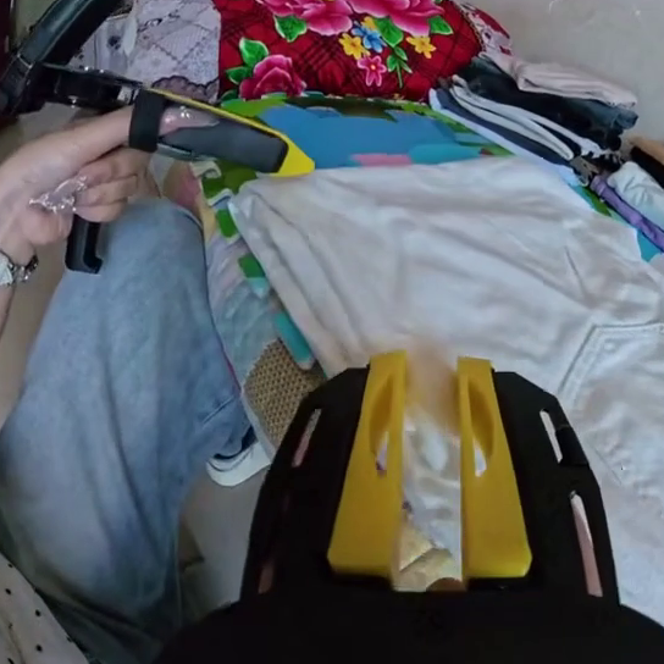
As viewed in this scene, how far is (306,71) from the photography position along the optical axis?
0.597 meters

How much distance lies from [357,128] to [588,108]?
1.548 feet

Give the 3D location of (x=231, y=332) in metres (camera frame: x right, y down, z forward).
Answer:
(-0.090, -0.001, 0.308)

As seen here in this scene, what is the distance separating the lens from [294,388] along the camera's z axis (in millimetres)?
250

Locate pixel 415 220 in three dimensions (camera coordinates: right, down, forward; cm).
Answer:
(7.2, -10.3, 29.9)

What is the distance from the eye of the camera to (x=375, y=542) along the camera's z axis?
0.196 ft

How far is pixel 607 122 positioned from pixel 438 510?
2.591ft

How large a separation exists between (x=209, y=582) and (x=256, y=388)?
0.669 m

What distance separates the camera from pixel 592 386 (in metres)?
0.188

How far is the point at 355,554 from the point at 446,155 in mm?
621

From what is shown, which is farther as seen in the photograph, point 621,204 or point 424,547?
point 621,204

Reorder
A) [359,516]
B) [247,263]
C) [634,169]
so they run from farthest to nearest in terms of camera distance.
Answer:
[634,169]
[247,263]
[359,516]

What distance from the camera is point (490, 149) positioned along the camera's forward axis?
61.4 centimetres

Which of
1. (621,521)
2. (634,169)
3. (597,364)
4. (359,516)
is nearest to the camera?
(359,516)

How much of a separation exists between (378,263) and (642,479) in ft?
0.789

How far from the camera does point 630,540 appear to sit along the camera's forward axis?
0.113 metres

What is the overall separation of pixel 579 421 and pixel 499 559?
175 mm

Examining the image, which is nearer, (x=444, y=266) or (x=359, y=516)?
(x=359, y=516)

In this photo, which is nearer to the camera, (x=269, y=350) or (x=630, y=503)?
(x=630, y=503)

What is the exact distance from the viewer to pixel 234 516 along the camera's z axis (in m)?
0.743

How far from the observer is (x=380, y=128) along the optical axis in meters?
0.571

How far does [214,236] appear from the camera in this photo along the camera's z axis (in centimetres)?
34.9

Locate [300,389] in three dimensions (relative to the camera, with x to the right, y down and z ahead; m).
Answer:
(-0.023, 0.040, 0.246)
